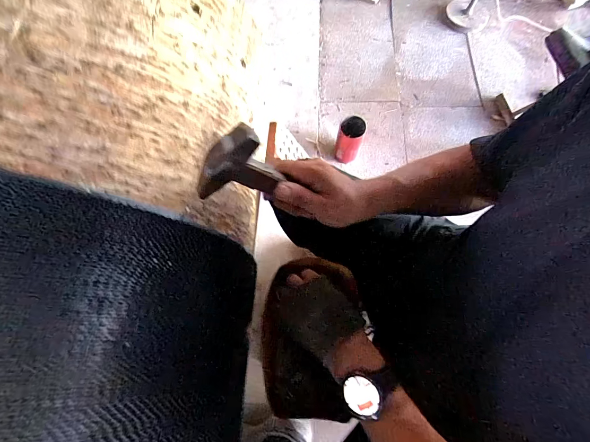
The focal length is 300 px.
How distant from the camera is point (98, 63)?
29.9cm

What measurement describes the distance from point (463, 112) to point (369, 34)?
1.629ft

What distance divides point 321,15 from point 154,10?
111.9 centimetres

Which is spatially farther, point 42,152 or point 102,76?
point 102,76

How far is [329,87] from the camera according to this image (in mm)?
1125

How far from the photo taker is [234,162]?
0.879ft

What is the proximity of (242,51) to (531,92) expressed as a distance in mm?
1168

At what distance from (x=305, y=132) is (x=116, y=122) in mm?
804

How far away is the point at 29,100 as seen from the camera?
0.854ft

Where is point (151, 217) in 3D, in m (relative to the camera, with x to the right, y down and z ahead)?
(-0.141, -0.004, 0.295)

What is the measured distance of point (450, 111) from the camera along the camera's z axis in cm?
108.7

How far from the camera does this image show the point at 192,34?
1.272 ft

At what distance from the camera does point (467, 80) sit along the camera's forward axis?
44.47 inches

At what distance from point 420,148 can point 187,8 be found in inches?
34.01

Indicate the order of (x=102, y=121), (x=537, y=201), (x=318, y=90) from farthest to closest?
1. (x=318, y=90)
2. (x=537, y=201)
3. (x=102, y=121)

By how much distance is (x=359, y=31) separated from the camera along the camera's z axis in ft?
3.977

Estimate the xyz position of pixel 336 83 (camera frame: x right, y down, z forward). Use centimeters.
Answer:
(15.7, -51.9, 112.9)

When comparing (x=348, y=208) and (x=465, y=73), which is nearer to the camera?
(x=348, y=208)

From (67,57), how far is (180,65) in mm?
115

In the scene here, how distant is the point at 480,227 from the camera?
0.442 metres

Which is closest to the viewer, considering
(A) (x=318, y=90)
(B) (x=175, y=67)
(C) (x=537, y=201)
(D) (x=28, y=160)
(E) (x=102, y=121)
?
(D) (x=28, y=160)

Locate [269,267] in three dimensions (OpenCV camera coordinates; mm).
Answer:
(-75, 139, 888)

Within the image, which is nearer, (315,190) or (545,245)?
(315,190)
